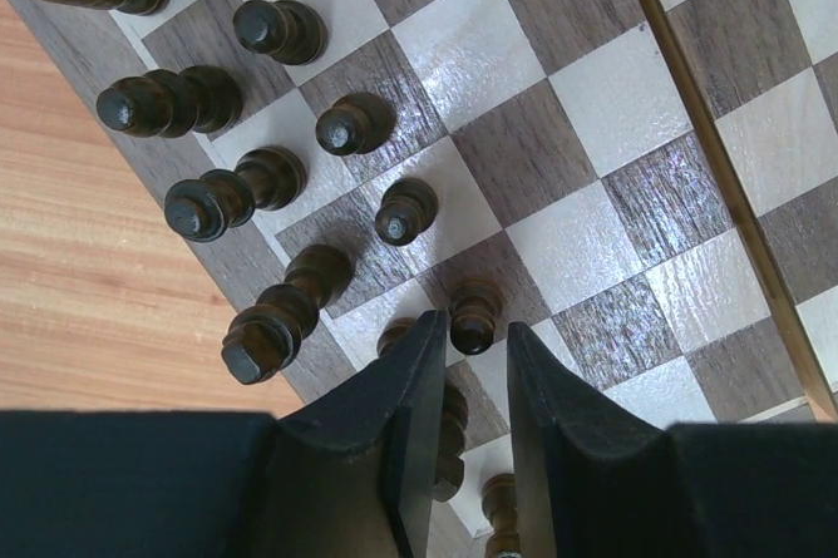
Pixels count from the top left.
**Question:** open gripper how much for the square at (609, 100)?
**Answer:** Maybe 27 mm.

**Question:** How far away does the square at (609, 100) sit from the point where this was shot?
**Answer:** 143 mm, roughly.

